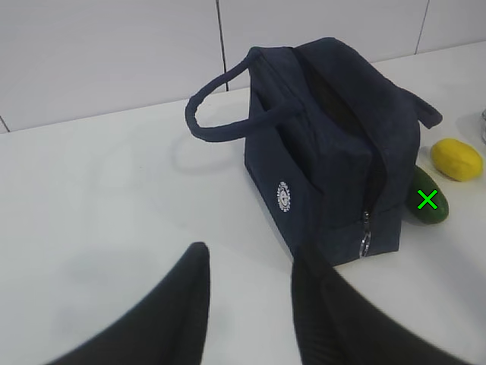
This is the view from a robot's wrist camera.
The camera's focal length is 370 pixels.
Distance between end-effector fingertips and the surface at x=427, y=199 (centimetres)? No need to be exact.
About 41 cm from the surface at x=427, y=199.
